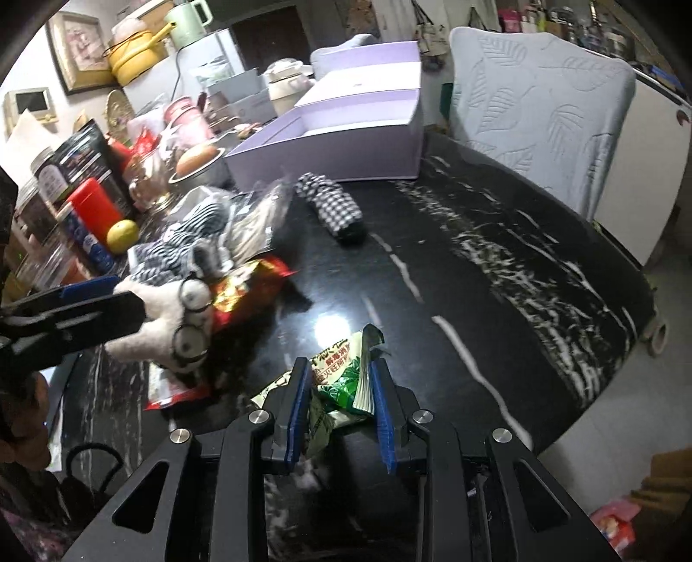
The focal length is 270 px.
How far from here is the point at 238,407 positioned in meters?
0.136

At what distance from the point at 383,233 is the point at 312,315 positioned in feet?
0.274

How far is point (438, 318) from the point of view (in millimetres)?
141

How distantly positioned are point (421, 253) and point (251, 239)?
11.9 cm

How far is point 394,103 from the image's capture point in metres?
0.342

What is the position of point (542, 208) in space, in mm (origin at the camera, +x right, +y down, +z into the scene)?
(176, -76, 175)

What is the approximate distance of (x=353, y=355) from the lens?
11.8 cm

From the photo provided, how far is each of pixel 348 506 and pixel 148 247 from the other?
271 millimetres

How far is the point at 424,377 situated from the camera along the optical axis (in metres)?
0.123

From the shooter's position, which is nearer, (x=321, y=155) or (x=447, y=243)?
(x=447, y=243)

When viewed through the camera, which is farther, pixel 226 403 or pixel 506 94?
pixel 506 94

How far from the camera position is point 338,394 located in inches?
4.25

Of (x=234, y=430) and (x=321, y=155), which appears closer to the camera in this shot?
(x=234, y=430)

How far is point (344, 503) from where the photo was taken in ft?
0.305

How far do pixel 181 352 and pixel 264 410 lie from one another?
0.227ft

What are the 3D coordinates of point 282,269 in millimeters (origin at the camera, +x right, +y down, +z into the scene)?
(-37, -16, 166)

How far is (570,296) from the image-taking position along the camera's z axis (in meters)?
0.123
